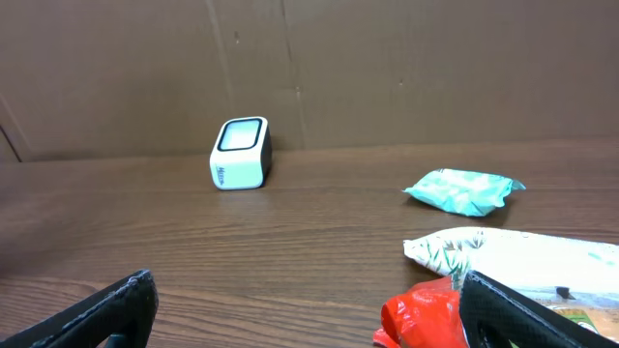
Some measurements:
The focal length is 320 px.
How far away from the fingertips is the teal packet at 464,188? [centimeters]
~36.6 centimeters.
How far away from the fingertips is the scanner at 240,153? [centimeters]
~44.0 centimeters.
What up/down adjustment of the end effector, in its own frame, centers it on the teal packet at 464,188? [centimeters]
Down: 11.3 centimeters.
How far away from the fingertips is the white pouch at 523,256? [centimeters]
~24.9 centimeters.
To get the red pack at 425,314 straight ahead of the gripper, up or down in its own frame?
Down.
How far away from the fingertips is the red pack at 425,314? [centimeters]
~15.8 centimeters.
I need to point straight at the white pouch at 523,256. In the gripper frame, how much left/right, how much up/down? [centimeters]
Right: 18.1 centimeters, down: 10.1 centimeters.
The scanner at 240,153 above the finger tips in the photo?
Yes.
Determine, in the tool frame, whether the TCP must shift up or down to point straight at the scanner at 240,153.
Down.
